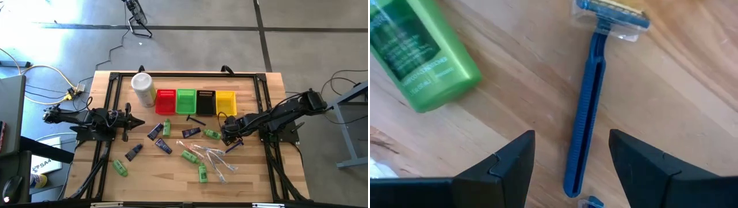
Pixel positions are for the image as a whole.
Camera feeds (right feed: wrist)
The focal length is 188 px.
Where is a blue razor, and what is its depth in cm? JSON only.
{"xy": [587, 115], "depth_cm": 10.5}
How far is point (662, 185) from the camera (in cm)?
6.2
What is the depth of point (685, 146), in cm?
11.0
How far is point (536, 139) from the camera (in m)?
0.111
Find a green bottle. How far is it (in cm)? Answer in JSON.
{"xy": [412, 49], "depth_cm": 8.2}
